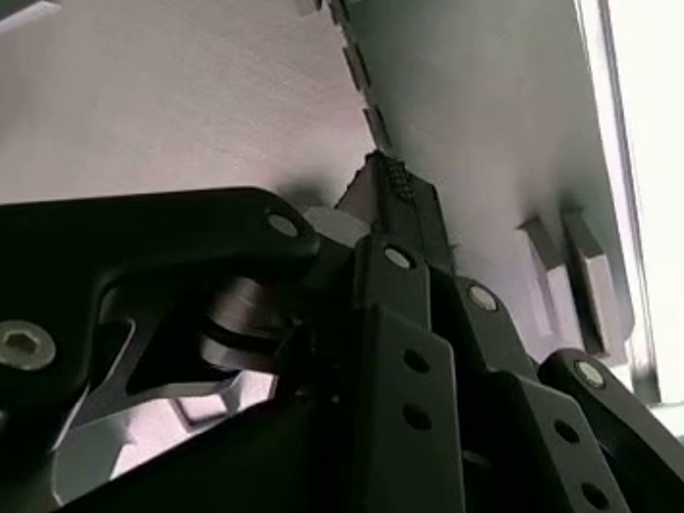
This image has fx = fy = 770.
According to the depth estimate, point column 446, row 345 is 104 millimetres from the camera.
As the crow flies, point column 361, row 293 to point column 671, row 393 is 171 millimetres.
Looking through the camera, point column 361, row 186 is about 162 millimetres away.
